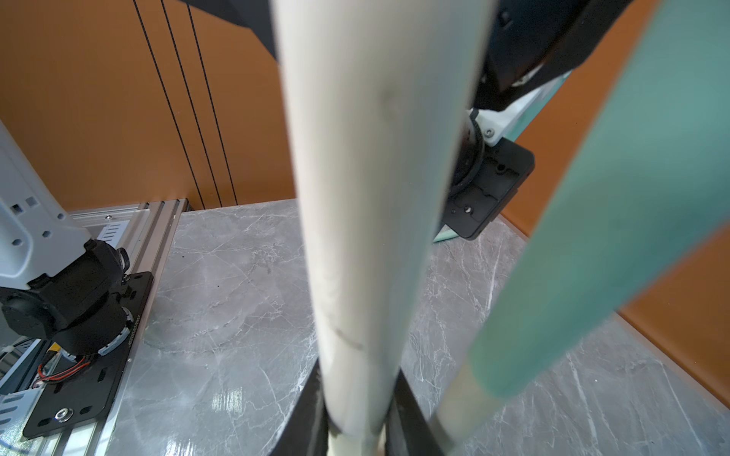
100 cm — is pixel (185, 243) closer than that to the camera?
yes
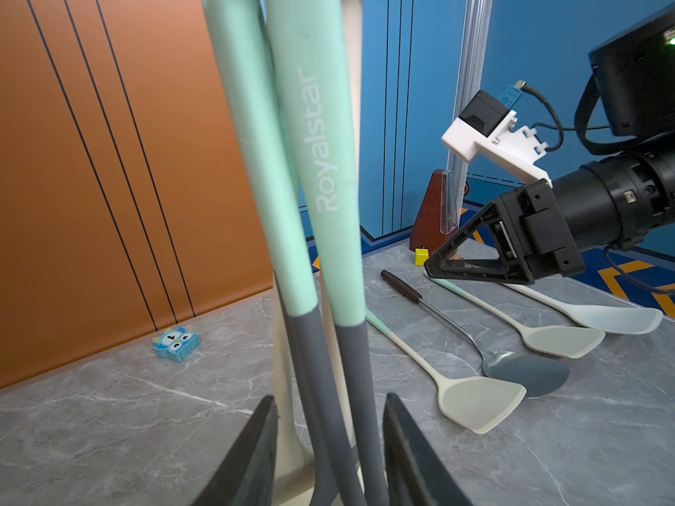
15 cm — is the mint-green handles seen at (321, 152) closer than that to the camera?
yes
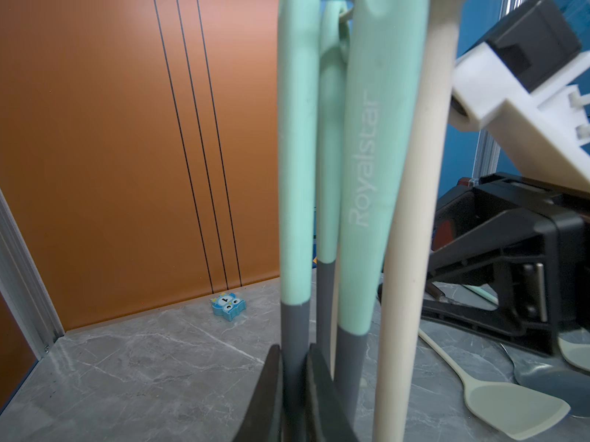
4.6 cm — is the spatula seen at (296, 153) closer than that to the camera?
no
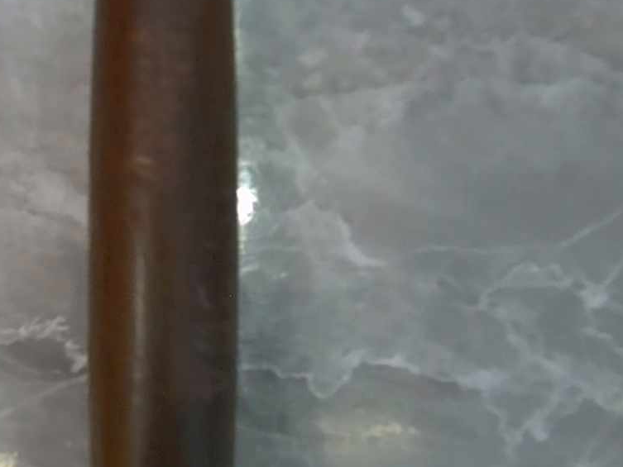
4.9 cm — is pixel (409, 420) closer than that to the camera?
no
